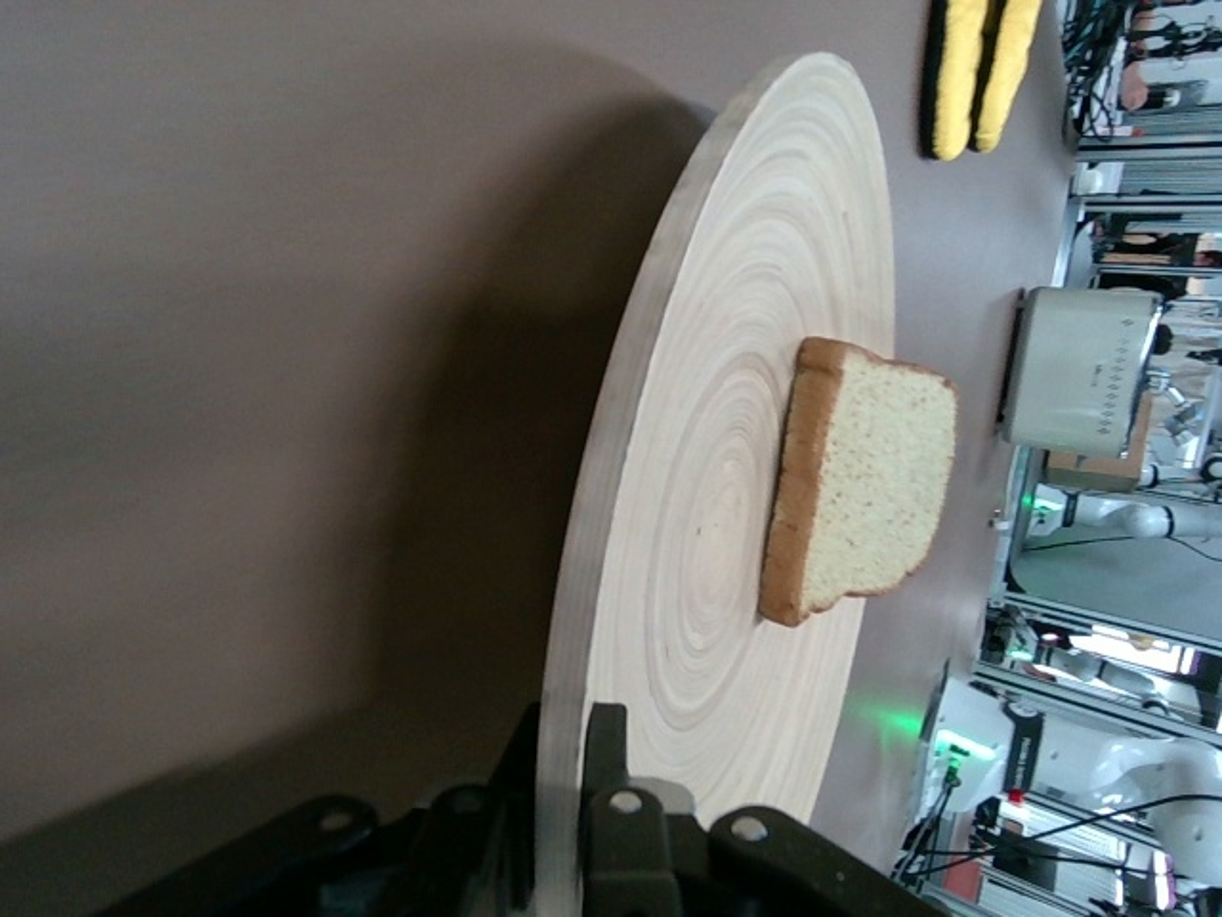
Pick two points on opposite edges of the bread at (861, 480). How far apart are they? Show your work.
True size ≈ 9.7 cm
Edges: (841, 599), (883, 358)
Apparent size = sqrt((883 - 841)^2 + (599 - 358)^2) = 245 px
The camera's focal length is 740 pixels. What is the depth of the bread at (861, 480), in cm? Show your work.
Distance from the camera = focal length * true size / apparent size = 740 * 9.7 / 245 = 29.3 cm
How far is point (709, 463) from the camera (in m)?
0.226
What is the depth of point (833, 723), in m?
0.354
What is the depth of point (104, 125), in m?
0.100
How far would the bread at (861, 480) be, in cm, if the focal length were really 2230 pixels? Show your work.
Distance from the camera = focal length * true size / apparent size = 2230 * 9.7 / 245 = 88.3 cm
